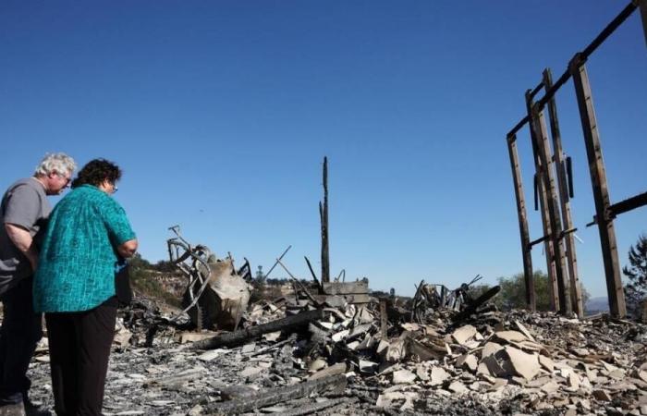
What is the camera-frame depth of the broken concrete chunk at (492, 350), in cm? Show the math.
Edge pixels: (480, 357), (502, 346)
Actual span across the view ≈ 24.9 cm
Apparent span = √((502 - 480)² + (357 - 346)²) = 25 px
Focal length ≈ 500 px
Depth = focal length × actual span / apparent span = 500 × 24.9 / 25 = 498.0 cm
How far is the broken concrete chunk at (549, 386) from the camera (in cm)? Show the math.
Edge pixels: (543, 391), (558, 383)
Actual span across the view ≈ 15.3 cm
Apparent span = √((558 - 543)² + (391 - 383)²) = 17 px
Depth = focal length × actual span / apparent span = 500 × 15.3 / 17 = 450.0 cm
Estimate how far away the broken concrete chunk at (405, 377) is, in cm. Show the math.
Edge pixels: (392, 377), (416, 376)
Actual span across the view ≈ 24.4 cm
Apparent span = √((416 - 392)² + (377 - 376)²) = 24 px
Depth = focal length × actual span / apparent span = 500 × 24.4 / 24 = 508.3 cm
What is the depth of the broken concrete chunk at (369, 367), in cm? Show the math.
Edge pixels: (357, 364), (378, 369)
Actual span across the view ≈ 23.3 cm
Apparent span = √((378 - 357)² + (369 - 364)²) = 22 px
Depth = focal length × actual span / apparent span = 500 × 23.3 / 22 = 529.5 cm
